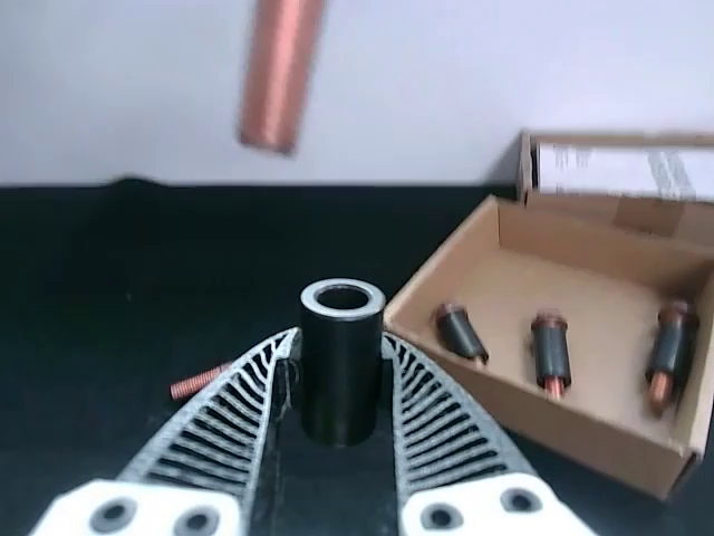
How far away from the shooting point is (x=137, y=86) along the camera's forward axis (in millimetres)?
465

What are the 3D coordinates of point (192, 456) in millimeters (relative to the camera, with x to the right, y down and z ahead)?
(-28, 34, 89)

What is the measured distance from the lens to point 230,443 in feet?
0.300

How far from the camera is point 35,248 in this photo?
1.496ft

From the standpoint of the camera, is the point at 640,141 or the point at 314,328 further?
the point at 640,141

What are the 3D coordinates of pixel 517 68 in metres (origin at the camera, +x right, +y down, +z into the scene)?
(0.133, -0.156, 0.412)

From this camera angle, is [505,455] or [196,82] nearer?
[505,455]

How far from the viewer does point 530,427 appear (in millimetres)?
252

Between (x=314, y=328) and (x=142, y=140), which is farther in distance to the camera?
(x=142, y=140)

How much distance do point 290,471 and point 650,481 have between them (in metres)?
0.172

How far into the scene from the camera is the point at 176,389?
0.979 feet

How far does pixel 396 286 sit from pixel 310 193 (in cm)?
16.5

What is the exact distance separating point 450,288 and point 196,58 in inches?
11.76

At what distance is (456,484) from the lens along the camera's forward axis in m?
0.085

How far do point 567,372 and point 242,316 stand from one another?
0.212m

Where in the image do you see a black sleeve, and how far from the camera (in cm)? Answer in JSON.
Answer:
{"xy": [343, 370], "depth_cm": 11.7}

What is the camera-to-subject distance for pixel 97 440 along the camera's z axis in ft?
0.938

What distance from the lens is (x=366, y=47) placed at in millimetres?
418
